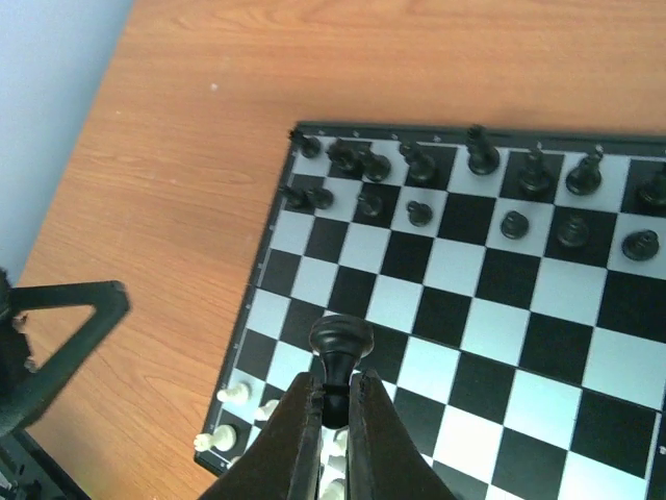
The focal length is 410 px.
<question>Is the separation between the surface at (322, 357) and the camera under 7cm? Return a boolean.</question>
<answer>False</answer>
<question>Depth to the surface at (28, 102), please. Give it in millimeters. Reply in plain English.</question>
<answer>The estimated depth of the surface at (28, 102) from the camera is 524mm.</answer>
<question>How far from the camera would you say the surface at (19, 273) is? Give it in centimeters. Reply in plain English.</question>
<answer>From the viewpoint of this photo, the surface at (19, 273) is 56cm away.</answer>
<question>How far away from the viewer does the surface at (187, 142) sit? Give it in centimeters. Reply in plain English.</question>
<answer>Measured from the camera, the surface at (187, 142) is 43cm away.</answer>
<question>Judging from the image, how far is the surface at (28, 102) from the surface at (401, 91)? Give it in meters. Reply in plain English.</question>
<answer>The segment joining the surface at (28, 102) and the surface at (401, 91) has a length of 0.50m.</answer>
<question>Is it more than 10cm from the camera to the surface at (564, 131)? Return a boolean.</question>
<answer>True</answer>
